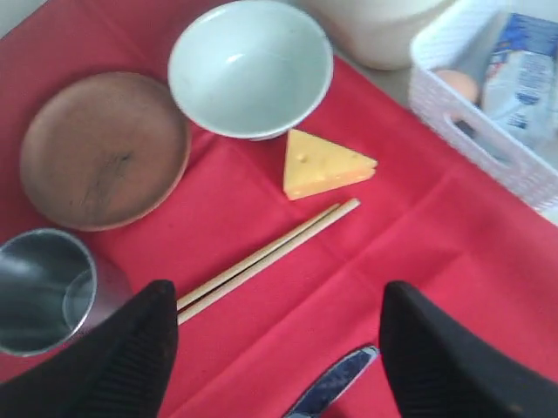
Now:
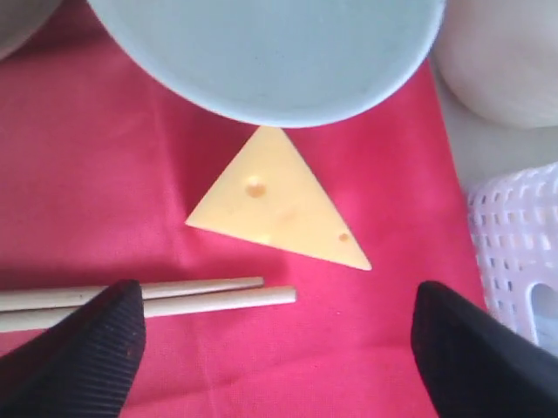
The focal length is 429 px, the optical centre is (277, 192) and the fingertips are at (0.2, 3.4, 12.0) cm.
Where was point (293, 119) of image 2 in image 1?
[296, 117]
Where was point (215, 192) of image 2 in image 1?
[287, 171]
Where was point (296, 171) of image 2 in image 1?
[315, 141]
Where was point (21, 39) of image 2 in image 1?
[184, 165]
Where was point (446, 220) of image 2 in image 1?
[402, 122]
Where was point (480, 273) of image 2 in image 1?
[436, 134]
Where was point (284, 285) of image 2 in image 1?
[349, 199]
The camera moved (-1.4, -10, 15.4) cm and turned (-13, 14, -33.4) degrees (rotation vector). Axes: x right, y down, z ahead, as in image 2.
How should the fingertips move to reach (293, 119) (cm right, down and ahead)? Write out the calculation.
Same point in image 1: (296, 117)
Lens distortion: small
Without the rotation = (296, 117) rotated by (13, -14, 33.4) degrees = (264, 9)
Shift in y = 9 - 119 = -110 px
Pixels from centre = 9 - 192 = -183 px
Depth = (focal length * move down - pixels from centre * move ahead) / shift = (429 * (-10) - (-183) * 15.4) / (-110) = (-4290 - (-2818.2)) / (-110) = -1471.8 / (-110) = 13.4 cm
Right of the camera = (x - centre x) * depth / focal length = (293 - 277) * 13.4 / 429 = 0.5 cm
Down from the camera = (y - centre y) * depth / focal length = (119 - 192) * 13.4 / 429 = -2.3 cm
Offset = (right, down, depth) - fingertips = (0.5, -2.3, 13.4) - (0.2, 3.4, 12.0) = (0.3, -5.7, 1.4) cm
Is that point where the fingertips would close? no
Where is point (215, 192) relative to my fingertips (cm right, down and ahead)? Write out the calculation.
Same point in image 1: (287, 171)
Lens distortion: small
Without the rotation = (287, 171) rotated by (13, -14, 33.4) degrees = (224, 53)
Shift in y = 53 - 192 = -139 px
Pixels from centre = 53 - 192 = -139 px
Depth = (focal length * move down - pixels from centre * move ahead) / shift = (429 * (-10) - (-139) * 15.4) / (-139) = (-4290 - (-2140.6)) / (-139) = -2149.4 / (-139) = 15.5 cm
Right of the camera = (x - centre x) * depth / focal length = (215 - 277) * 15.5 / 429 = -2.2 cm
Down from the camera = (y - centre y) * depth / focal length = (192 - 192) * 15.5 / 429 = 0.0 cm
Offset = (right, down, depth) - fingertips = (-2.2, 0.0, 15.5) - (0.2, 3.4, 12.0) = (-2.4, -3.4, 3.5) cm
Is that point where the fingertips would close? no
